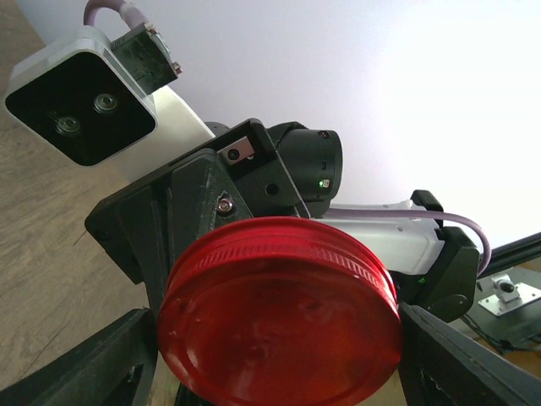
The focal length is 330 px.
1. What depth would a depth sensor at the camera report for pixel (403,320) in inches?
3.5 inches
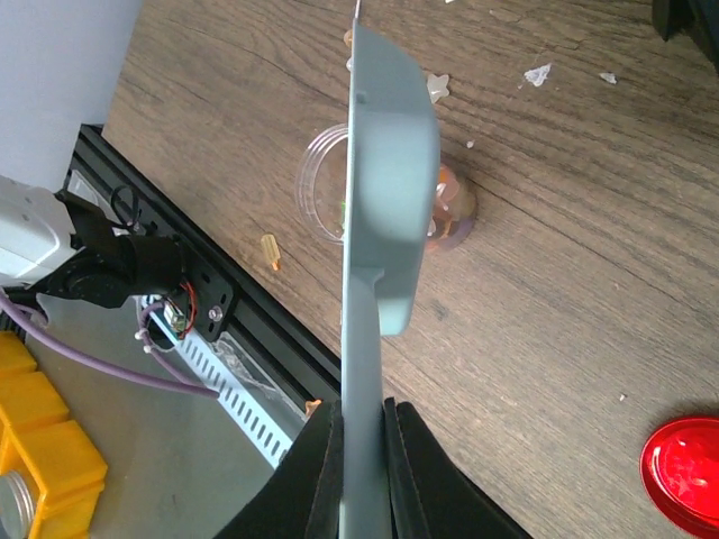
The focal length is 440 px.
2. What depth would a depth sensor at the camera report for pixel (107,435) in inches?
22.9 inches
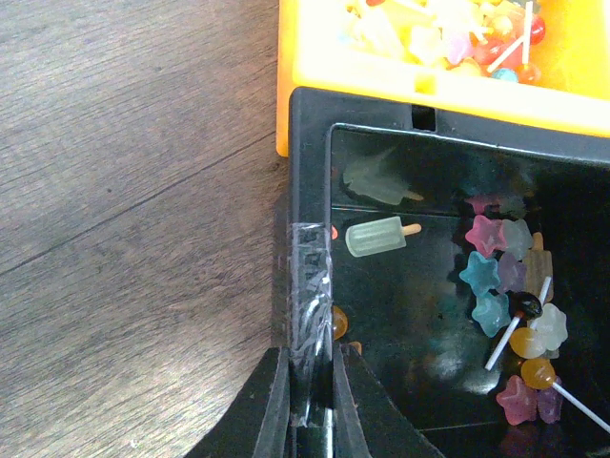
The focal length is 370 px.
3. What depth would a depth sensor at the camera report for pixel (144,271) in inches?
5.8 inches
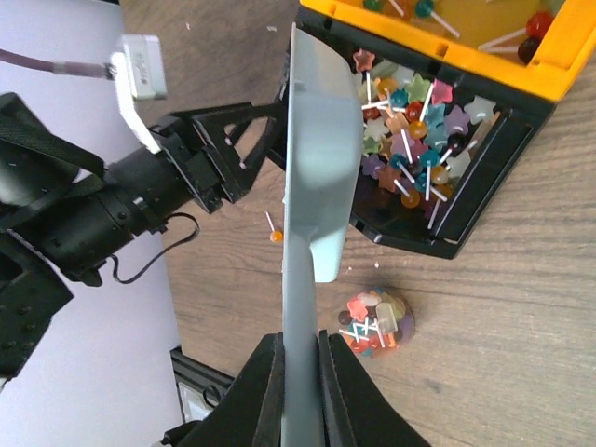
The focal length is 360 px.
4. What depth would a depth sensor at the camera report for pixel (31,339) in inches?
9.5 inches
